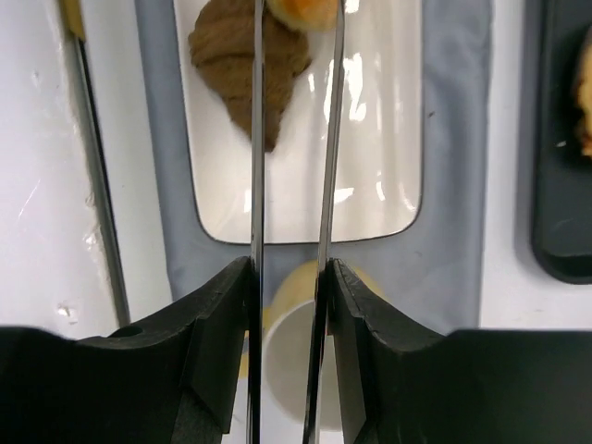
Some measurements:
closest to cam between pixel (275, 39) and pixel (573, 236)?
pixel (275, 39)
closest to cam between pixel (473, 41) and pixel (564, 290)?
pixel (473, 41)
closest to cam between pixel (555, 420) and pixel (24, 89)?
pixel (555, 420)
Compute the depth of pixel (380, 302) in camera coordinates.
9.7 cm
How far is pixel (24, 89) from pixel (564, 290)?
43.8 cm
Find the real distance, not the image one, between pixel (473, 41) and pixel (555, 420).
27.2 cm
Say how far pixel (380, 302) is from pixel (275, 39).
17.1 cm
